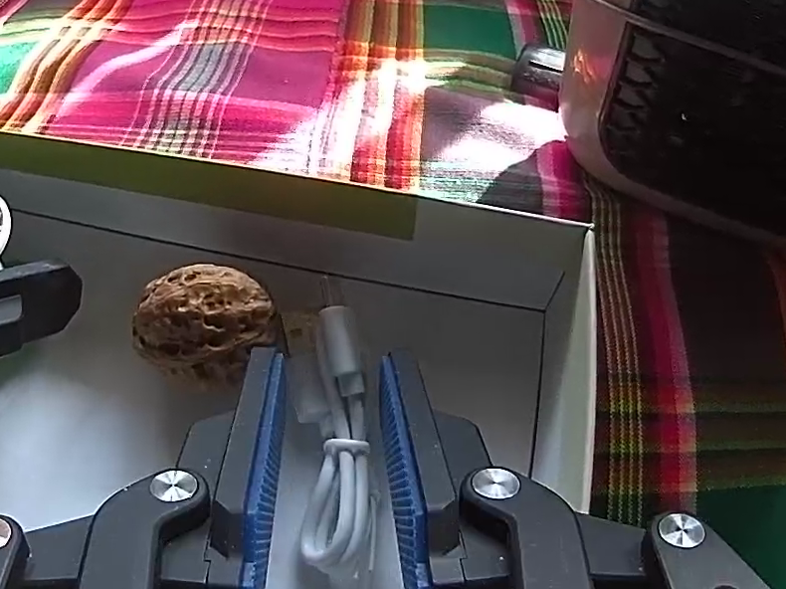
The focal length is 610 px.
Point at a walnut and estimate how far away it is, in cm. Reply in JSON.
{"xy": [200, 320], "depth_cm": 12.2}
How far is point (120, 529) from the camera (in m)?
0.066
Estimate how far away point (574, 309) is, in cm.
11.7
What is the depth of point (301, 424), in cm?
13.2
